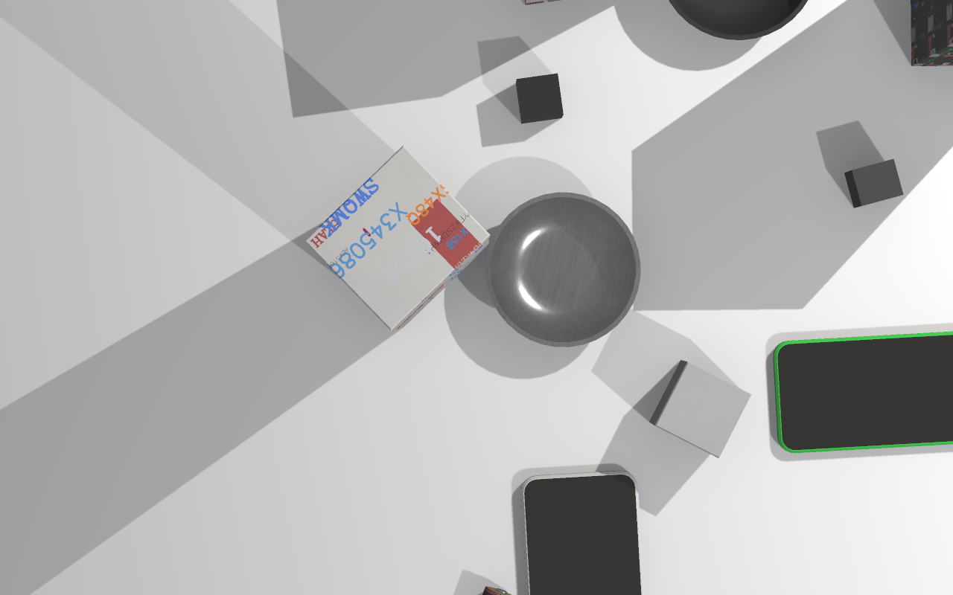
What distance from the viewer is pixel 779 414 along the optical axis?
1326mm

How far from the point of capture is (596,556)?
1325mm

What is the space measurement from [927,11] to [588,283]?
0.264m

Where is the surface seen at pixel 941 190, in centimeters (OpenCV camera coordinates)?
(29.1, -6.7, 133.4)

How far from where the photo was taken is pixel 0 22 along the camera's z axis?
133.4 cm

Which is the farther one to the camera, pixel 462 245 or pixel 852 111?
pixel 852 111

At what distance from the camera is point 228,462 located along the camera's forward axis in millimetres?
1333

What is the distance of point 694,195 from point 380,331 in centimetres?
21.4

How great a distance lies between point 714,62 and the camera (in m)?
1.334

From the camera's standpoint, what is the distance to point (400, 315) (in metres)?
1.135

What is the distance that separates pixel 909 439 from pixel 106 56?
55.6cm

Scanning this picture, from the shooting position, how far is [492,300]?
1.308 metres

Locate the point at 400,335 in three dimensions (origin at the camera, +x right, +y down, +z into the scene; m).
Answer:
(-0.047, 0.024, 1.333)

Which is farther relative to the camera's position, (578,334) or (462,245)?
(578,334)

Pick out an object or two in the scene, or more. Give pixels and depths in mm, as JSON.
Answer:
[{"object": "bowl", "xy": [563, 269], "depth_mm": 1330}, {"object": "block", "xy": [873, 183], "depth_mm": 1307}]

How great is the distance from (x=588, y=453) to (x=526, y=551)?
7.2cm

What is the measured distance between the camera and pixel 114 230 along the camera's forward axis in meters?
1.334
